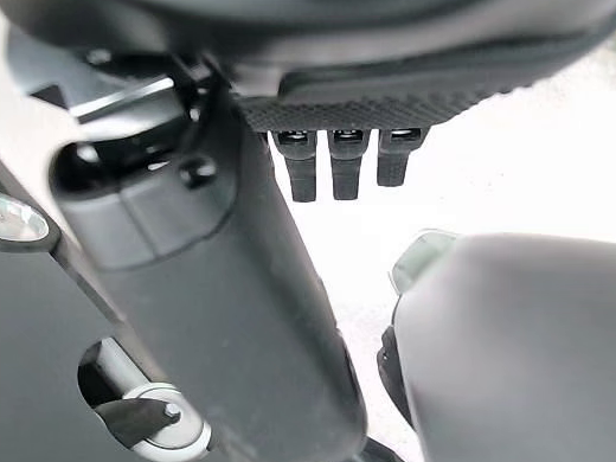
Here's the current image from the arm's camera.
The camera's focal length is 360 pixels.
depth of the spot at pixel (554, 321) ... 9.7 centimeters
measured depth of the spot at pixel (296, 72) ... 5.2 centimeters
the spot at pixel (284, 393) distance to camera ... 6.5 centimeters
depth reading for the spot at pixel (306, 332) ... 6.3 centimeters
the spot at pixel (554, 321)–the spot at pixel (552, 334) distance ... 0.4 centimeters
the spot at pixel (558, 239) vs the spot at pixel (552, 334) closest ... the spot at pixel (552, 334)
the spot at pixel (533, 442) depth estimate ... 7.8 centimeters
